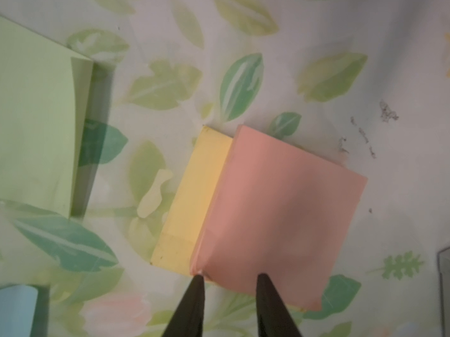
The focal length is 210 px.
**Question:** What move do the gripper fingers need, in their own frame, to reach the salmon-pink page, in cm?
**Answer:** right: 2.7 centimeters, then up: 2.4 centimeters, then forward: 2.6 centimeters

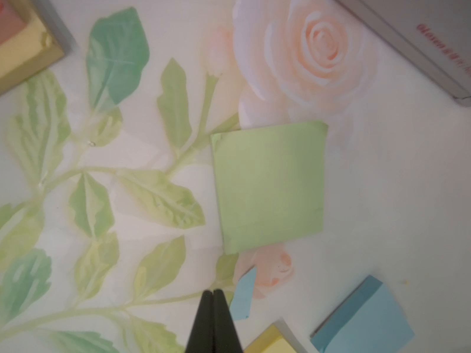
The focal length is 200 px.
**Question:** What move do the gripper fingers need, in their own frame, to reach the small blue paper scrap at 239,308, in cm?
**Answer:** right: 2.1 centimeters, then down: 6.5 centimeters, then forward: 3.8 centimeters

